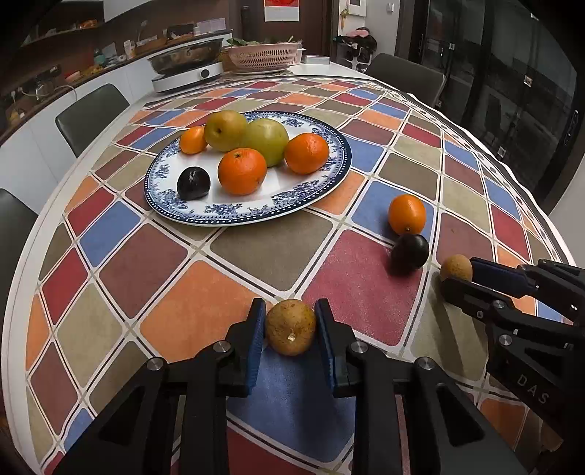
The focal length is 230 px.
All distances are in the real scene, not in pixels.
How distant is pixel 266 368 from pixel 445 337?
114mm

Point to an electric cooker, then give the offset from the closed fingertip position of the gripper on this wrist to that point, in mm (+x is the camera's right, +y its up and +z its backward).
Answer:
[187,73], offset (-300, 548, -328)

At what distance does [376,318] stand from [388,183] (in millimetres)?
139

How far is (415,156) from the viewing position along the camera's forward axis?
0.239 metres

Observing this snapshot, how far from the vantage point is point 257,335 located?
0.090m

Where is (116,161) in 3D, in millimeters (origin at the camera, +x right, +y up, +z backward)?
(-273, 137, -256)

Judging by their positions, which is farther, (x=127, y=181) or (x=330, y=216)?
(x=127, y=181)

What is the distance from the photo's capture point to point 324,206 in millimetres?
179

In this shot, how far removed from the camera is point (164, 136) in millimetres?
284

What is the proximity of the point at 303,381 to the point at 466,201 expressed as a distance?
24.4cm

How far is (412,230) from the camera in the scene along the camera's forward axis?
14.3cm

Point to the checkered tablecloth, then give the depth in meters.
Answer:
(278, 252), 0.153 meters

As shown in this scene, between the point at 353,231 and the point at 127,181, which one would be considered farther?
the point at 127,181

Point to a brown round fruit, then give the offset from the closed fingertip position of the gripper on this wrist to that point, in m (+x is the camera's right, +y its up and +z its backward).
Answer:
(290, 327), offset (0.000, -0.002, 0.030)

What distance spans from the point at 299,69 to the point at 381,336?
854 mm

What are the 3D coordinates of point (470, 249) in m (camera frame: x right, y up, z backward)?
(0.162, 0.000, -0.154)

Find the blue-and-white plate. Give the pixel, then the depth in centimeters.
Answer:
[322,190], 16.9 centimeters

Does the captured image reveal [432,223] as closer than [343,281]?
No

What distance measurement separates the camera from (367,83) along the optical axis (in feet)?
1.663

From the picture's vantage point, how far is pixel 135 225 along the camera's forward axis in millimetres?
171

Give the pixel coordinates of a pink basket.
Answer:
[264, 57]

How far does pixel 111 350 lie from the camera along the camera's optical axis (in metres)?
0.106
